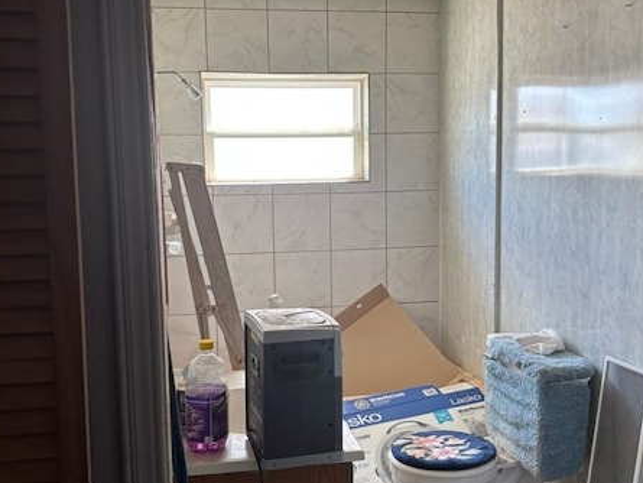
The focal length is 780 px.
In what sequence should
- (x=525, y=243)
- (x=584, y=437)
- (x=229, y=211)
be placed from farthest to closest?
(x=229, y=211) → (x=525, y=243) → (x=584, y=437)

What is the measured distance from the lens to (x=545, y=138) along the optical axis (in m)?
3.07

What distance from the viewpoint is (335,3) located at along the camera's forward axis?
4.15 metres

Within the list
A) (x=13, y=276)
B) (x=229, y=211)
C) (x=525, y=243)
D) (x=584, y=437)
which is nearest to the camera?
(x=13, y=276)

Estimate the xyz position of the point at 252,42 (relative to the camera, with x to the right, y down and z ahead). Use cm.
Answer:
(-36, -103, 408)

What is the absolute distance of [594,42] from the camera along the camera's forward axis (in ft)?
8.71

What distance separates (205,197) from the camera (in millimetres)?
2430

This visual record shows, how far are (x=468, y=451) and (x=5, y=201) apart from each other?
223 centimetres

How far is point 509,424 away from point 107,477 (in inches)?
82.7

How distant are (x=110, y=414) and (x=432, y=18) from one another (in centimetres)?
365

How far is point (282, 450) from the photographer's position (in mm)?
1816

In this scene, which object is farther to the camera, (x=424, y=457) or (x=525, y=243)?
(x=525, y=243)

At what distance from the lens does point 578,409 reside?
2.66 meters

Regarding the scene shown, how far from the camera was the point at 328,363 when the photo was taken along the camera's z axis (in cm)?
182

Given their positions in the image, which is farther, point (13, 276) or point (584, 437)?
point (584, 437)

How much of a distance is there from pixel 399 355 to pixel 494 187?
3.54ft

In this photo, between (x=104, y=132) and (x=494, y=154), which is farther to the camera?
(x=494, y=154)

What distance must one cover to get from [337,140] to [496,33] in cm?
115

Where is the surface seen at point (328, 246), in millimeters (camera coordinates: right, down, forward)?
(40, 28, 4278)

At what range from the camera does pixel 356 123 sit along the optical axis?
14.3ft

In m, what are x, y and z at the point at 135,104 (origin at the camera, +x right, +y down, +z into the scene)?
(-0.24, -0.17, 1.00)

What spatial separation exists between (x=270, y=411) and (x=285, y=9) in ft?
9.22

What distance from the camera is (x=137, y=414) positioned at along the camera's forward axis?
1.04 m
